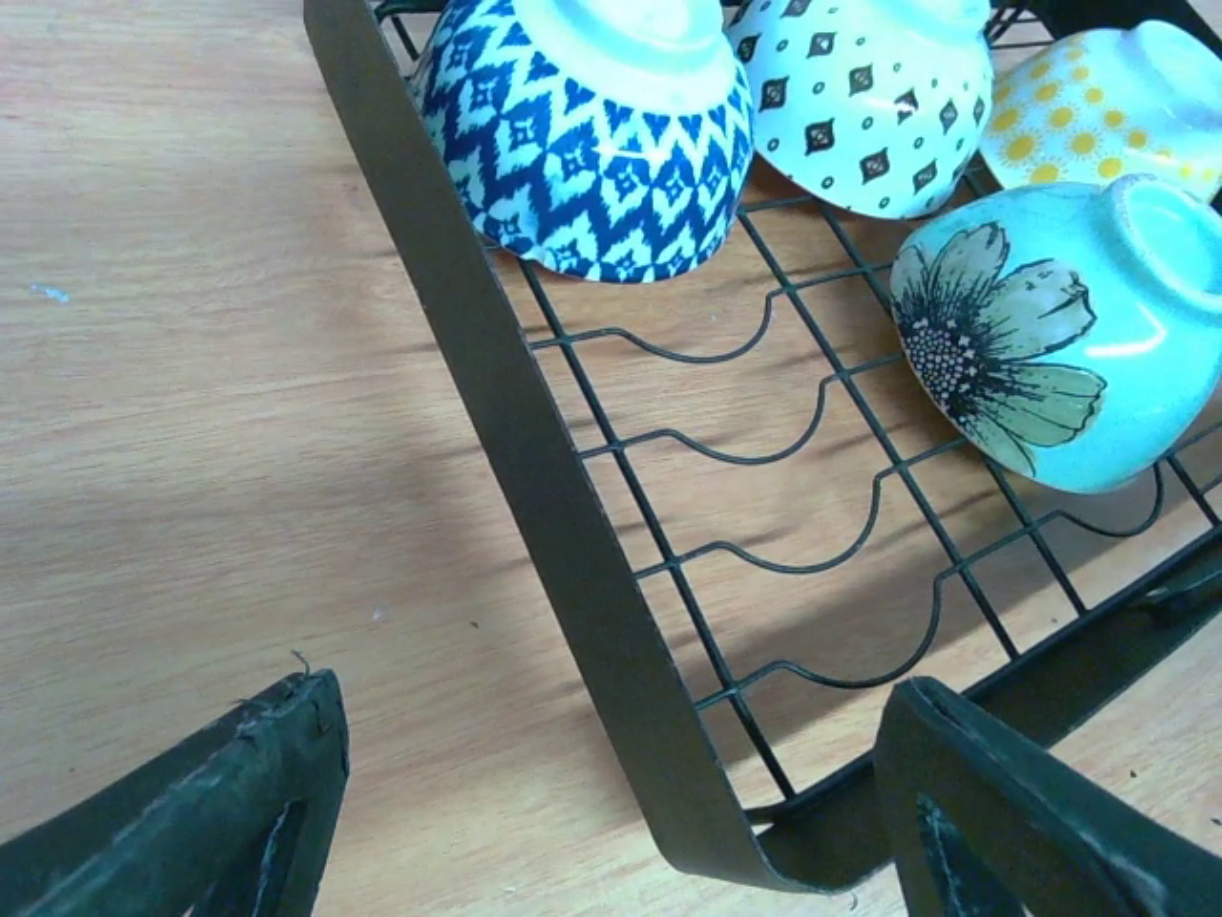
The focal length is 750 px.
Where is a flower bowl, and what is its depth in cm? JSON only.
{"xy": [1058, 306], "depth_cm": 22.7}
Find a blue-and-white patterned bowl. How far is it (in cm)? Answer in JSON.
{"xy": [587, 123], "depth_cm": 19.8}
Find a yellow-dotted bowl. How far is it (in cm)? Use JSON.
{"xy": [1110, 104], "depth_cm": 29.7}
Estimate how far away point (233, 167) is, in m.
0.235
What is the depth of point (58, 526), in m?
0.177
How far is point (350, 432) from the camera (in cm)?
21.1
